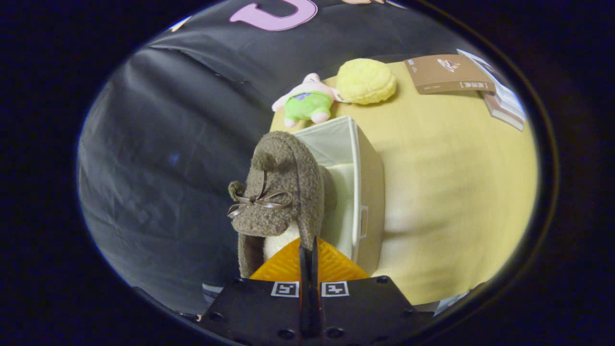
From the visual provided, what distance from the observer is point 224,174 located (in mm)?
652

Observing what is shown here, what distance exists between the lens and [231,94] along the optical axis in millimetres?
586

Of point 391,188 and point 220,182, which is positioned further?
point 220,182

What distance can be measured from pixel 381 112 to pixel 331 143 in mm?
220

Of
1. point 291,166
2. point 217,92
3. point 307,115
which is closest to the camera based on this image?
point 291,166

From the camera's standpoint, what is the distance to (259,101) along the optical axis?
699mm

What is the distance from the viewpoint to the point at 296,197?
0.14 meters

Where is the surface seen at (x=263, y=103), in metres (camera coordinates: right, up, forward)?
(-0.255, 0.459, 0.718)

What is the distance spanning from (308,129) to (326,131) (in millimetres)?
26

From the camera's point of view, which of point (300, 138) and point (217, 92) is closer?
point (300, 138)

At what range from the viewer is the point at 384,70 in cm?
25.8

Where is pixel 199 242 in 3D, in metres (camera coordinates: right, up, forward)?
(-0.517, -0.334, 0.536)

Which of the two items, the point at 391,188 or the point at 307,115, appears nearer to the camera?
the point at 391,188

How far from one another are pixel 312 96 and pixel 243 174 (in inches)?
21.14

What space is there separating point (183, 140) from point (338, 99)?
644 millimetres

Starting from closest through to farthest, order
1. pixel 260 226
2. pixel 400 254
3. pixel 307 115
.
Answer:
pixel 260 226 < pixel 400 254 < pixel 307 115

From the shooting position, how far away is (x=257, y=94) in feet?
2.22

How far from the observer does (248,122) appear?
2.278 ft

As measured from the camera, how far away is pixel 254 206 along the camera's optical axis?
0.448 ft

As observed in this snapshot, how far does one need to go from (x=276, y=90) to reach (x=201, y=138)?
45.2cm

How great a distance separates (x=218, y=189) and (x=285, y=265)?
2.223ft

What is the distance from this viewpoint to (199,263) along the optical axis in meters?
0.49

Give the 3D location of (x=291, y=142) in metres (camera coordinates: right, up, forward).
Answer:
(-0.020, 0.043, 0.157)
